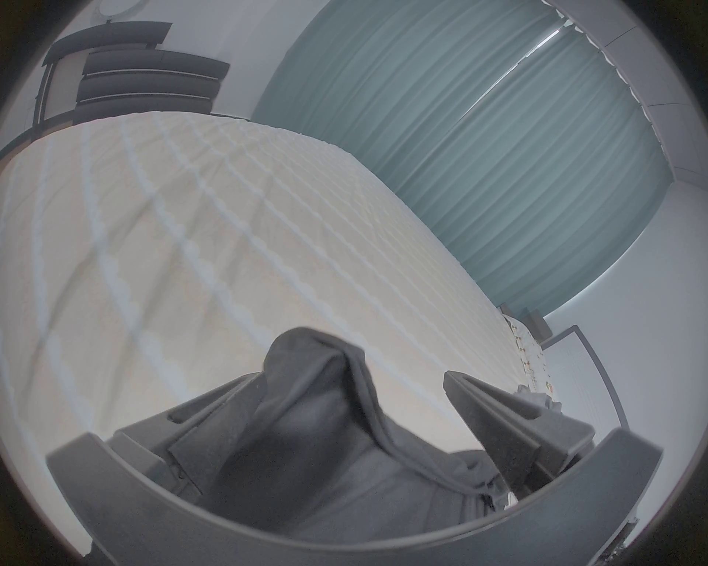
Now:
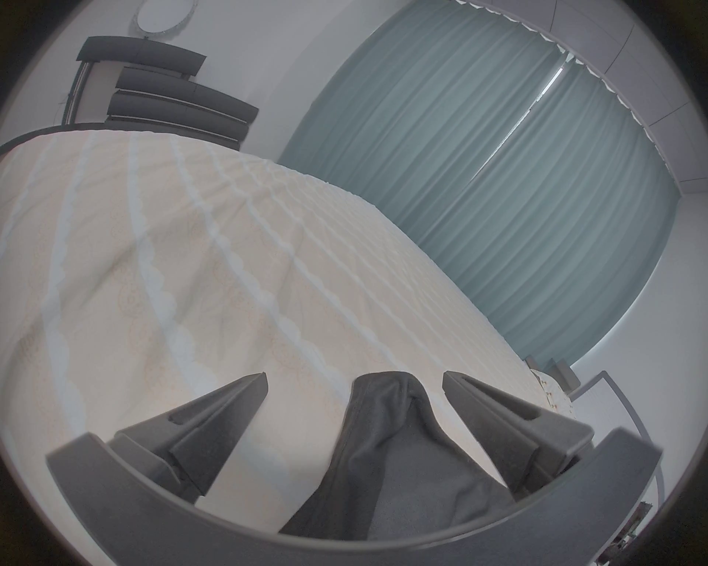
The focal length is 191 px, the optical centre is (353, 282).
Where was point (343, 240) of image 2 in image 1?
[309, 185]
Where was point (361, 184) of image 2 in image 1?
[341, 131]
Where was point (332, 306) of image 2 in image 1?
[292, 232]
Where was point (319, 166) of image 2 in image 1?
[297, 114]
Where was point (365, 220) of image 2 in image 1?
[337, 167]
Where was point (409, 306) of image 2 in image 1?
[366, 237]
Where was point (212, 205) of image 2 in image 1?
[198, 167]
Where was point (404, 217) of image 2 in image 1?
[384, 163]
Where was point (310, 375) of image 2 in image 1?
[272, 270]
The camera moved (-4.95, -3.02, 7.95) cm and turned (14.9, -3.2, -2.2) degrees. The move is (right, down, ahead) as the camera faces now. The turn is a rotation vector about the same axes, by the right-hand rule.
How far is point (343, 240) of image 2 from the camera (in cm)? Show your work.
Match in image 1: (309, 185)
Lens distortion: too large to triangulate
Depth ≈ 36.3 cm
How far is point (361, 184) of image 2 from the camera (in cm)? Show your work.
Match in image 1: (341, 131)
Lens distortion: too large to triangulate
Depth ≈ 143.7 cm
